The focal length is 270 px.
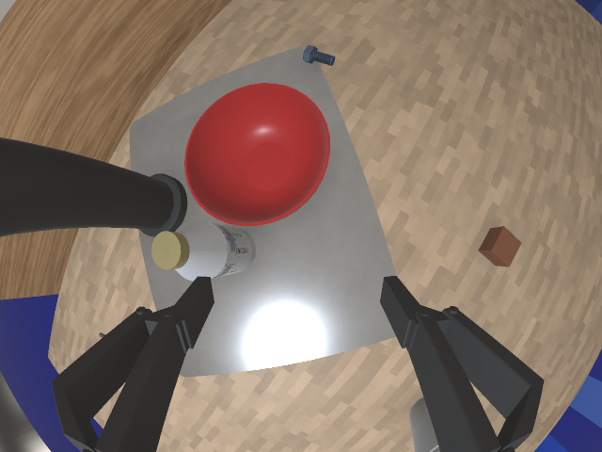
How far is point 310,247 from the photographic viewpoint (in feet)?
1.038

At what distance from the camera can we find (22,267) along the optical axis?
17.09 inches

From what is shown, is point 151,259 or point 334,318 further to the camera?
point 151,259

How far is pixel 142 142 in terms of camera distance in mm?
371

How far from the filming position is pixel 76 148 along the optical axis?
18.71 inches

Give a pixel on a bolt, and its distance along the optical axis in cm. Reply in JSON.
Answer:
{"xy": [317, 56], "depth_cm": 31.8}

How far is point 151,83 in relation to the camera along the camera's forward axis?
1.891 ft

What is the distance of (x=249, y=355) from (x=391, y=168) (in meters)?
0.299

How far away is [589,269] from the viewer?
0.803ft

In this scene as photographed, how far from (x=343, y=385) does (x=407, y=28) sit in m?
0.531

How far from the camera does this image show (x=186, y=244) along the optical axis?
0.643 ft

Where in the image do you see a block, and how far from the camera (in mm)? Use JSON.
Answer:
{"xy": [499, 247], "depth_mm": 249}

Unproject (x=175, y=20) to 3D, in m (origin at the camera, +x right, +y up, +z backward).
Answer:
(-0.327, 0.535, -0.496)

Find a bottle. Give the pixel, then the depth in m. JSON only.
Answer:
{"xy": [204, 250], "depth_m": 0.213}

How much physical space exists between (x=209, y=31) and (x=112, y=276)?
1.507 feet

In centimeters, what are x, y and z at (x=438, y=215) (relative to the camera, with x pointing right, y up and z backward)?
(16.8, 1.3, -29.6)

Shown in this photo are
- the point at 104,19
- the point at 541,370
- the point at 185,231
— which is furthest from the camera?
the point at 104,19

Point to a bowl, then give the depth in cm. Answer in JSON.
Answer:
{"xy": [257, 154], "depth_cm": 33.2}

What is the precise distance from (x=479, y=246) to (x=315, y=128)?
0.249 meters

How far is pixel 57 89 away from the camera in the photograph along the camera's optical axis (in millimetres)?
345

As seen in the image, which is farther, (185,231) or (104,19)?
(104,19)
